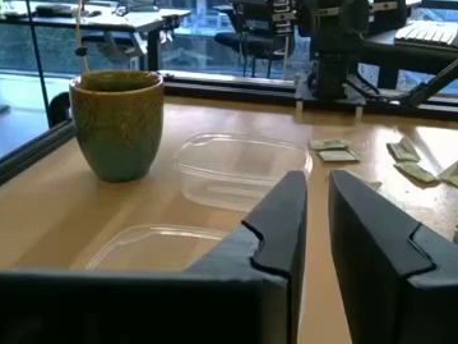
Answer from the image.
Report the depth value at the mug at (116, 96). ~16.7 inches
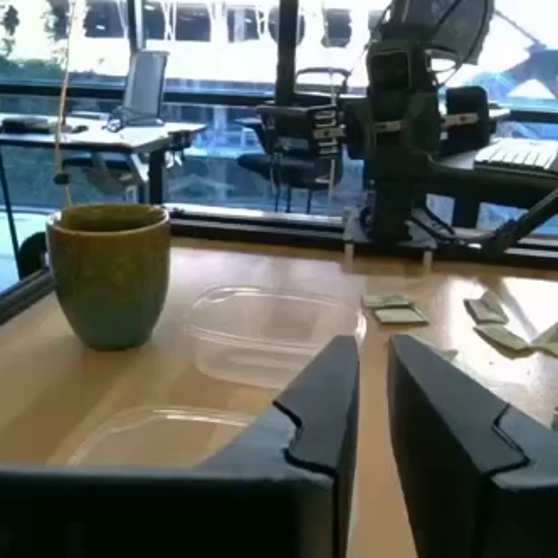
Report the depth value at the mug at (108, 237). ~16.7 inches
